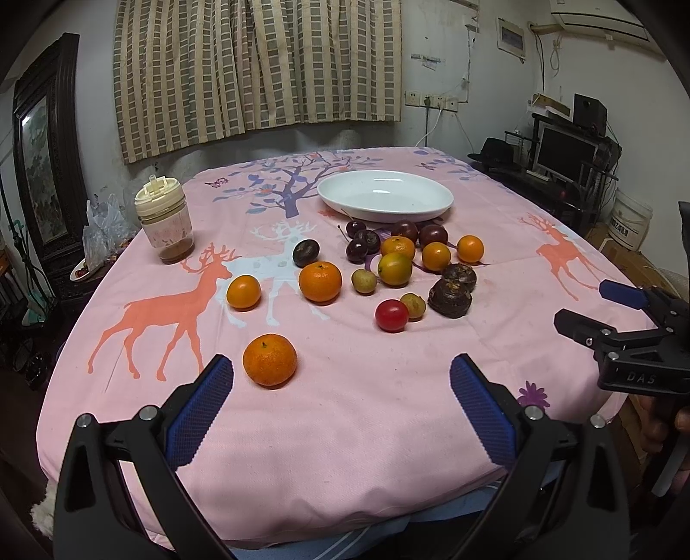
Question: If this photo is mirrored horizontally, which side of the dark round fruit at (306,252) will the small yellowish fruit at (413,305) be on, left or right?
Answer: left

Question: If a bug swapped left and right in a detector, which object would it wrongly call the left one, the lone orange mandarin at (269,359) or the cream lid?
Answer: the lone orange mandarin

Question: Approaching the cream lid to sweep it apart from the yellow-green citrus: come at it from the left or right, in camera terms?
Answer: right

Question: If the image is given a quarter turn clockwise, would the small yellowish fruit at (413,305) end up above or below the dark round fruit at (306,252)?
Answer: below

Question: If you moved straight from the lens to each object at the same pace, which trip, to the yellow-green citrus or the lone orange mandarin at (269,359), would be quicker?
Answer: the lone orange mandarin

